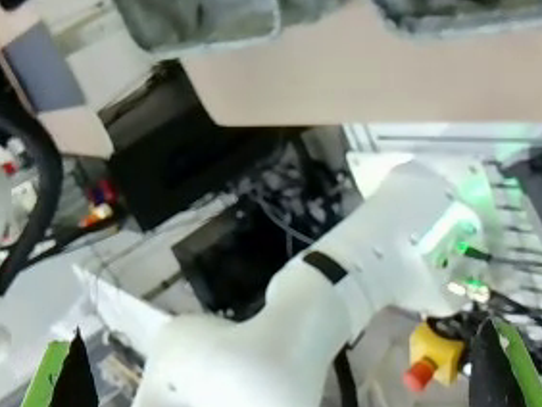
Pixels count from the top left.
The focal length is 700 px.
From where the picture was taken, the surface at (x=466, y=358) is about 99.2 centimeters away.
The range from the camera to the surface at (x=302, y=321) is 73.0 centimeters.
In this image, the depth of the surface at (x=448, y=77) is roughly 54.0 centimeters.
Relative to the camera, the surface at (x=64, y=118) sits at a depth of 192.5 centimeters.
